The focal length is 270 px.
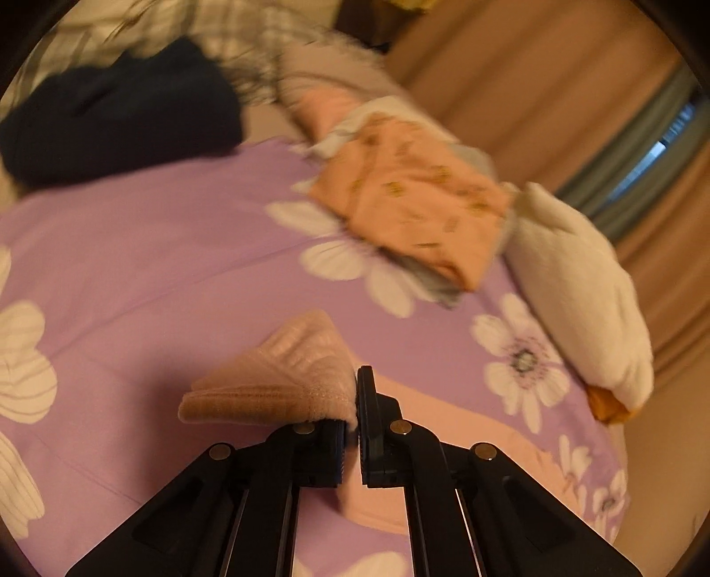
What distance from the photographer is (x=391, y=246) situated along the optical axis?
13.45 inches

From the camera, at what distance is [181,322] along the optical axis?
0.574 ft

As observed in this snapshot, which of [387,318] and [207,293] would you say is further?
[387,318]

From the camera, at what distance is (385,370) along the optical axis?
0.257 m

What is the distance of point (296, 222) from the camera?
0.304 meters

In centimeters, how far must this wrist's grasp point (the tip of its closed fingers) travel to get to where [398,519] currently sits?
13.5

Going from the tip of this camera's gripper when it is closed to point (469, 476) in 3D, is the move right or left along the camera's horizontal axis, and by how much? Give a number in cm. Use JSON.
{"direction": "right", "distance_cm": 3.3}

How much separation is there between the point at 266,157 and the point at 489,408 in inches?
18.40

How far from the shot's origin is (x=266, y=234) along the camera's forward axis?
27.0 centimetres

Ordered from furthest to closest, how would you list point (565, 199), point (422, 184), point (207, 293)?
point (565, 199)
point (422, 184)
point (207, 293)

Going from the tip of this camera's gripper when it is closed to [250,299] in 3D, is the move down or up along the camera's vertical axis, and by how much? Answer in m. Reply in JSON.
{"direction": "up", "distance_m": 0.039}

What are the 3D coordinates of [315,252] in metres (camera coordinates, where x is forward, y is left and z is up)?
(0.294, 0.042, 0.056)

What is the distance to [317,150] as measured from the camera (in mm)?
400

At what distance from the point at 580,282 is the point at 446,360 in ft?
0.907

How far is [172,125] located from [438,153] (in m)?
0.346

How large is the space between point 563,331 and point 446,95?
1.107 metres

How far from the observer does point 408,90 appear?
97.3 cm

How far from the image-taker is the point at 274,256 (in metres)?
0.259

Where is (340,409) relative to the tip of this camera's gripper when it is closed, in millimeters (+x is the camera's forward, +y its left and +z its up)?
(-42, 4, -1)

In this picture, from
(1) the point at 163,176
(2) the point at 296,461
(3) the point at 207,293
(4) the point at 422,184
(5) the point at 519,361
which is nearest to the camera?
(2) the point at 296,461

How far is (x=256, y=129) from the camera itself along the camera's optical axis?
1.270 ft

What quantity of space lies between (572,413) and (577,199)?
0.922 meters

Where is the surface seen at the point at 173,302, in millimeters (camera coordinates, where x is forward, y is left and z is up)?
(179, 139, 1)

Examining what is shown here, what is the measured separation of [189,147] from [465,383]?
43.9 cm

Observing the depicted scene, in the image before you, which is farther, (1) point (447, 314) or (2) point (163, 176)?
(1) point (447, 314)

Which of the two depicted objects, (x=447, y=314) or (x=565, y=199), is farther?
(x=565, y=199)

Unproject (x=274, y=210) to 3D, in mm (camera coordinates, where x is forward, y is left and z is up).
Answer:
(296, 91, 109)
